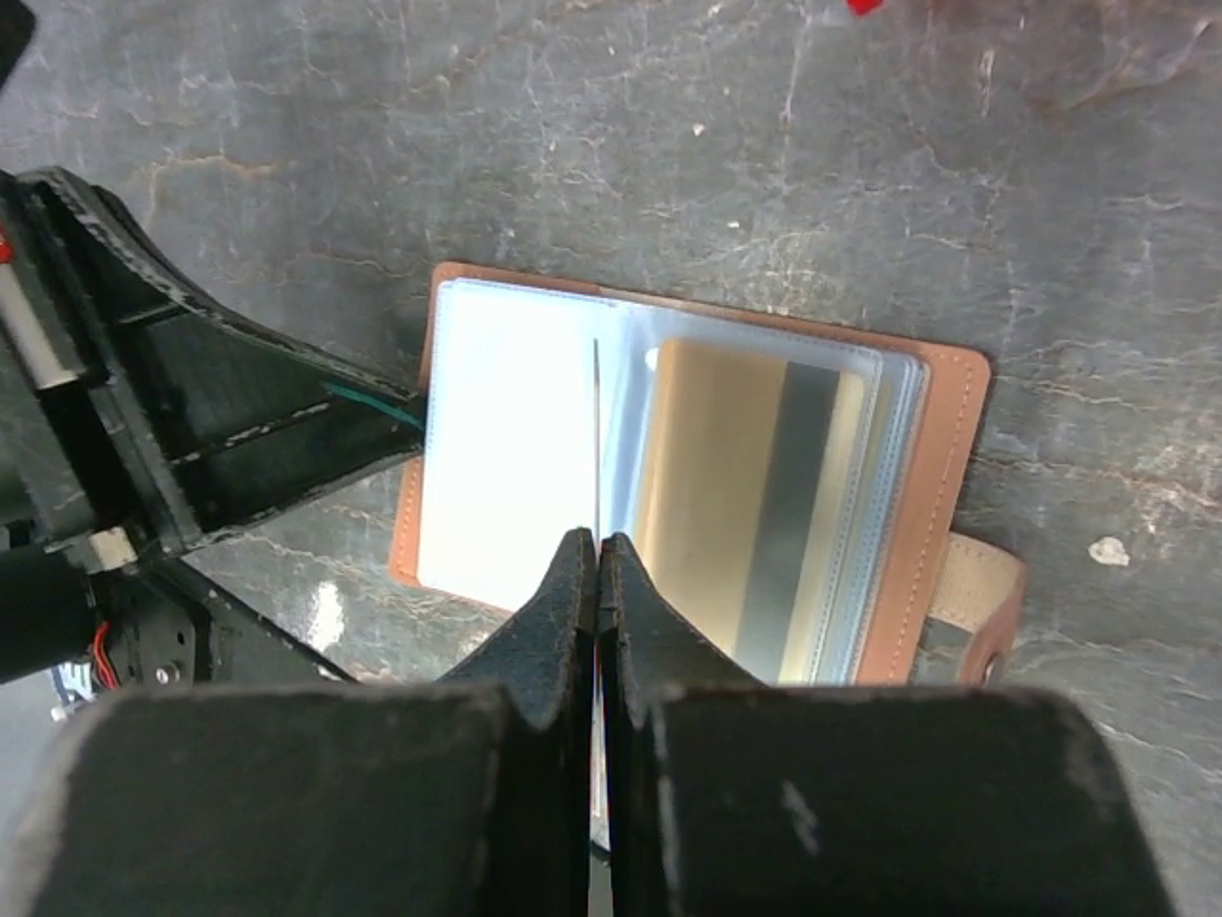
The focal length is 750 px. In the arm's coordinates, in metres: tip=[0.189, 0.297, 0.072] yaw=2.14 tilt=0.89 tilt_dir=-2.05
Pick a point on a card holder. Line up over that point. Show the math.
Card holder: at (927, 554)
Where the gripper would land: (699, 505)
Offset right in the picture ≈ 0.054 m
Offset up in the picture ≈ -0.008 m
Picture right, in the arm's axes = (cos(yaw), sin(yaw)) = (cos(2.14), sin(2.14)) = (-0.539, 0.842)
Picture up, in the arm's axes = (-sin(yaw), cos(yaw)) = (-0.842, -0.539)
Move = offset right × picture right + offset up × picture up = 0.054 × (-0.539, 0.842) + (-0.008) × (-0.842, -0.539) = (-0.022, 0.050) m
New position = tip + move = (0.189, 0.297) + (-0.022, 0.050) = (0.167, 0.347) m
Distance to move = √((-0.022)² + 0.050²) = 0.055 m
Already lined up (within 0.02 m)? 0.055 ≥ 0.02, so no
